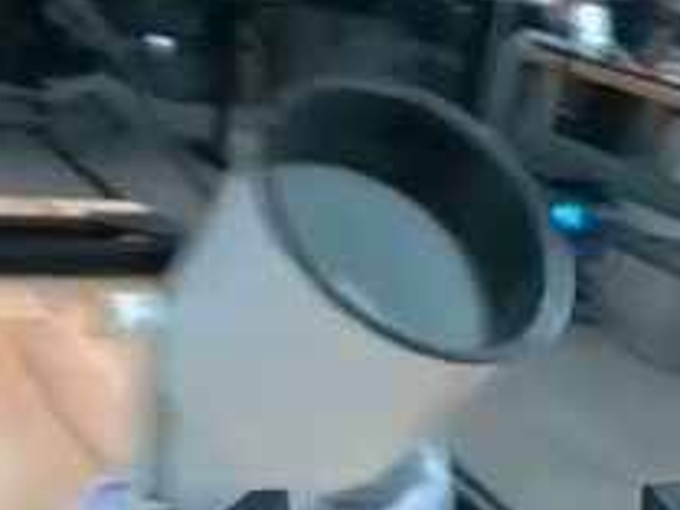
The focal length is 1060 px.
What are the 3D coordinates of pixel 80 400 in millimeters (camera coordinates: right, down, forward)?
(-133, 75, 548)

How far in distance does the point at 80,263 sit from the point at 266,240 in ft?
1.471

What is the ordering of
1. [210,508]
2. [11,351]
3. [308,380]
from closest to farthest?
[308,380] → [210,508] → [11,351]

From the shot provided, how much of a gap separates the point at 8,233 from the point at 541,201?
0.476 m

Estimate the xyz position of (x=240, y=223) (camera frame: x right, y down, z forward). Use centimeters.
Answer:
(-3.0, -0.9, 32.4)

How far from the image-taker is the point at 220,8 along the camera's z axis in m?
4.550

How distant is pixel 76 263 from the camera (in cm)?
73.0

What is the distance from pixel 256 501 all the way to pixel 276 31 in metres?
4.675

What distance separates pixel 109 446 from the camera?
50.6 centimetres

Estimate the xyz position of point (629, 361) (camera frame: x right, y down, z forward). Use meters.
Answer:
(0.968, 0.356, 3.512)

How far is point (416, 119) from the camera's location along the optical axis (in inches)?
14.59

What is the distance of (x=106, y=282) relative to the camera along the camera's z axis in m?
0.723

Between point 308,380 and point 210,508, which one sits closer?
point 308,380

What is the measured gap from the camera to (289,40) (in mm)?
4698

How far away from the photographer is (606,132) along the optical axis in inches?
154.79

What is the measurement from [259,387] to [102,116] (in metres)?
4.410

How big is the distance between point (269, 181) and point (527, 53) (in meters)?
3.798

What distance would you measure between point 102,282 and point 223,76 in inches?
156.52

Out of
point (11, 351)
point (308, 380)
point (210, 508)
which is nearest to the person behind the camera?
point (308, 380)

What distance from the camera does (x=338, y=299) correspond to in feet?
0.982

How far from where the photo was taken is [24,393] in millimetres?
545
